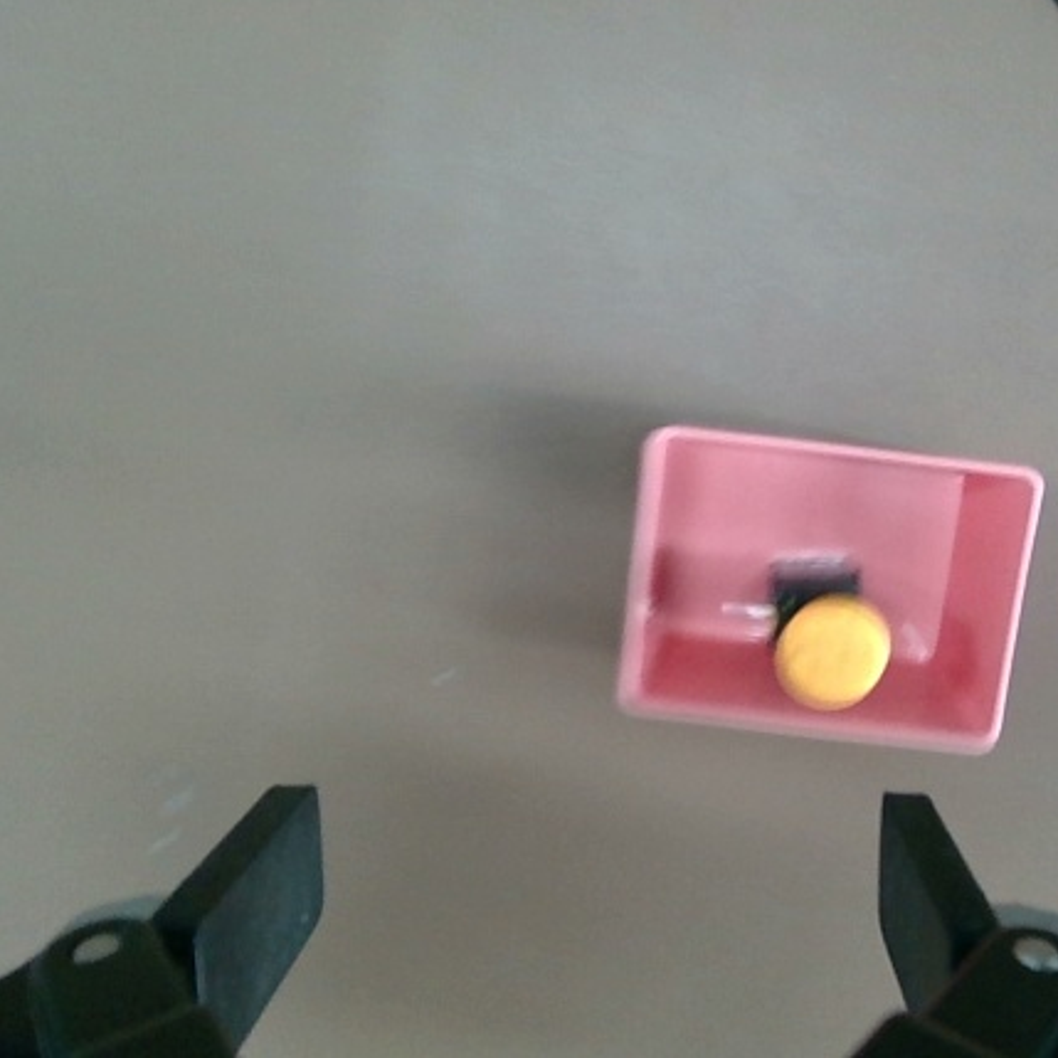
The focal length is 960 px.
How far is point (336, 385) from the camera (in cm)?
41.8
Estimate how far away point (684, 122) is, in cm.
39.9
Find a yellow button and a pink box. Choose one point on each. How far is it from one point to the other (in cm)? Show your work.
Yellow button: at (832, 649), depth ≈ 33.9 cm
Pink box: at (938, 529), depth ≈ 42.1 cm
Difference across the image ≈ 7.1 cm
Depth difference = 42.1 − 33.9 = 8.2 cm
Total distance = √(difference across the image² + depth difference²) = √(7.1² + 8.2²) = 10.8 cm
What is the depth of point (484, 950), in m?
0.46
